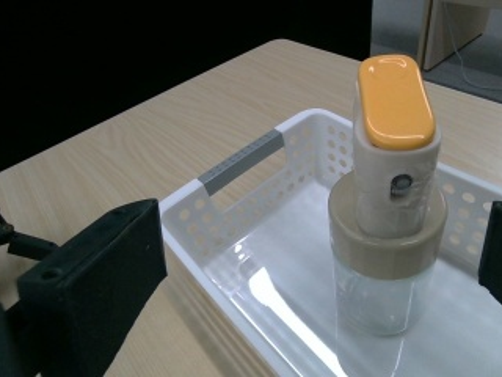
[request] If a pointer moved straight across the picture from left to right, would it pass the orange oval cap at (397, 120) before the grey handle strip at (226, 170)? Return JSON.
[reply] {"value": "no"}
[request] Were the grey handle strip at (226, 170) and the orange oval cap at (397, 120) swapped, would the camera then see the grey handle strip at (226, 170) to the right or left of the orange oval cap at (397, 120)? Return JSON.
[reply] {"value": "right"}
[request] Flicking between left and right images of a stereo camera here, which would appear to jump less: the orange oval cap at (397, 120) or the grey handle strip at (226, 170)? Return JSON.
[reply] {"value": "the grey handle strip"}
